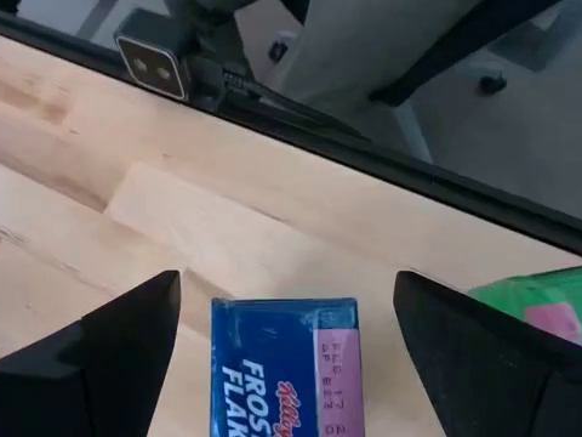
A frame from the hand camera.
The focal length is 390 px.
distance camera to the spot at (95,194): 25.9 cm
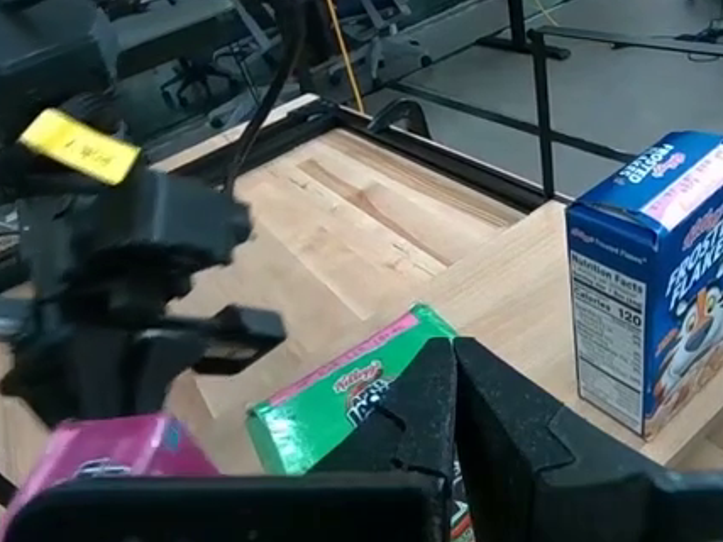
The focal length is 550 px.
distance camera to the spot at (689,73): 268.2 cm
